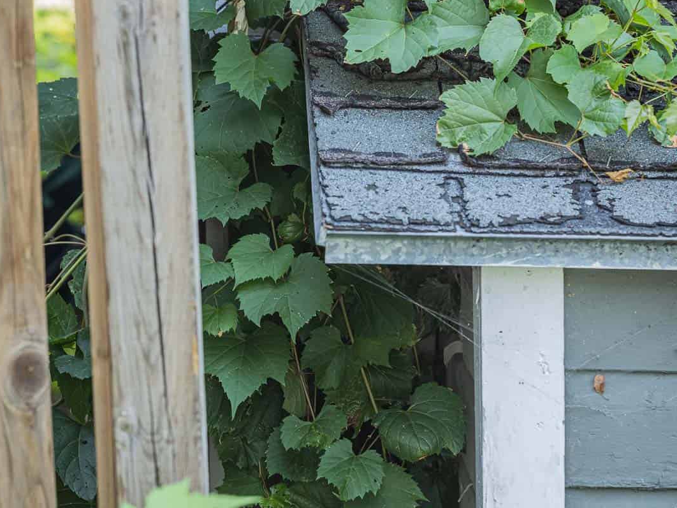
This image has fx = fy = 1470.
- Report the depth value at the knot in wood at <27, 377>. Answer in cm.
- 121.9 centimeters
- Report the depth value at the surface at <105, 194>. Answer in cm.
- 120.6 centimeters
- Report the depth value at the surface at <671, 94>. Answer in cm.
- 156.5 centimeters
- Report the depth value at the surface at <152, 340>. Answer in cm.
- 121.6 centimeters
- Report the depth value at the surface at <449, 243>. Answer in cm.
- 147.3 centimeters
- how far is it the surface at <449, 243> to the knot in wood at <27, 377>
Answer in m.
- 0.471 meters
